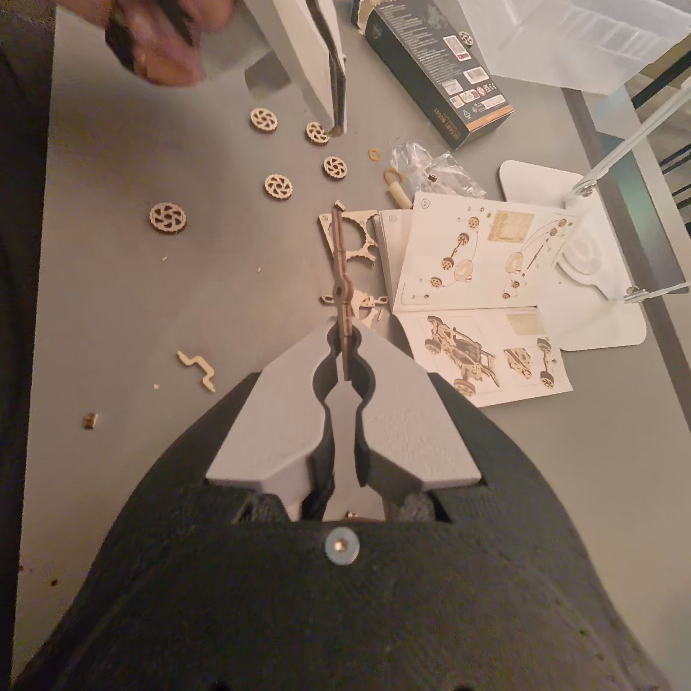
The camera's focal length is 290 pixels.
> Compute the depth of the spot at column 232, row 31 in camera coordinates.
13.1 cm
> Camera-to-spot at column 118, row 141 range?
20.0 cm
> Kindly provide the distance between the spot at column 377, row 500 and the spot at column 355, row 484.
1.9 cm
